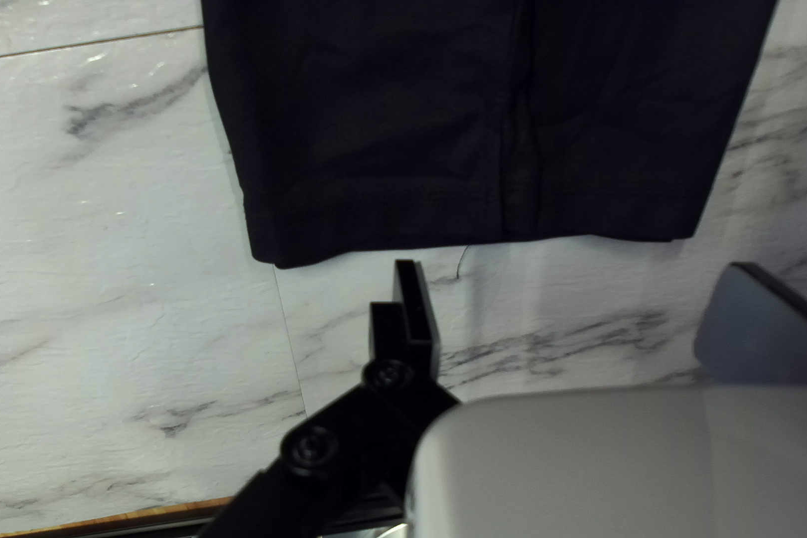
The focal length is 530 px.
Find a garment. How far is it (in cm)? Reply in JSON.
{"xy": [444, 122], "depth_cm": 20.9}
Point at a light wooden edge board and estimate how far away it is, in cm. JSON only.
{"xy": [201, 508], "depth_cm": 34.2}
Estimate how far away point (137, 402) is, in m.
0.29
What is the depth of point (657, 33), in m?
0.20
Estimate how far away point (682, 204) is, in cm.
23.0
